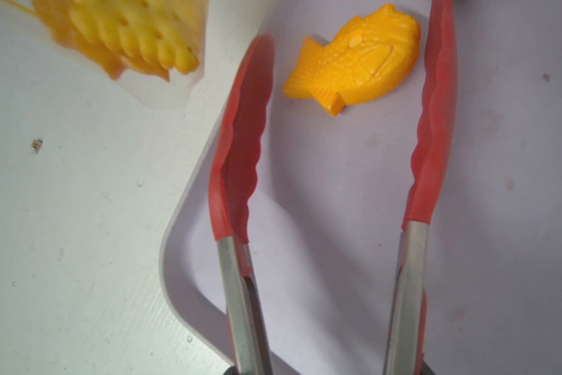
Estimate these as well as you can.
### How wide is the fish cookie, so I know how far to open the claw? (Unit: cm) A rough figure will do. Say it as you would aloud.
Three centimetres.

### What distance is there between the fish cookie at [356, 63] and the tray at [522, 230]? (Unit: cm) A rough figure will do. Say it as you would aloud.
Ten centimetres.

### The tray is how far from the camera? (Unit: cm) A rough figure will do. Say it as you would aloud.
Eleven centimetres.

